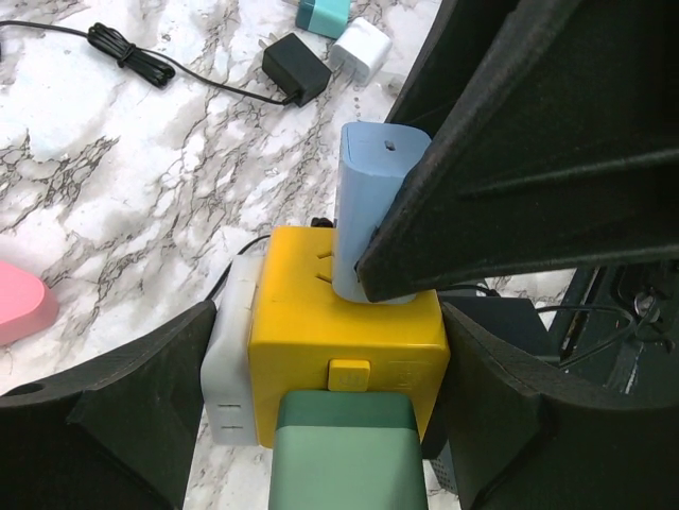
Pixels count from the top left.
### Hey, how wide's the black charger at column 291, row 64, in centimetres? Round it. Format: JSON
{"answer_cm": 6}

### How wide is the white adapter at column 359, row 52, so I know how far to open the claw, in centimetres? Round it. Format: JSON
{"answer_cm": 4}

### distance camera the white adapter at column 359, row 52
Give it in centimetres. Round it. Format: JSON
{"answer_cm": 36}

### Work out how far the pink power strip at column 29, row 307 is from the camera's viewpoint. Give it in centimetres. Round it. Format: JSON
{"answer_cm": 24}

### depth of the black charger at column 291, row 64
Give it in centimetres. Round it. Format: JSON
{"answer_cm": 34}

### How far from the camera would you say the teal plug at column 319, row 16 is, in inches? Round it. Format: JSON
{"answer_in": 14}

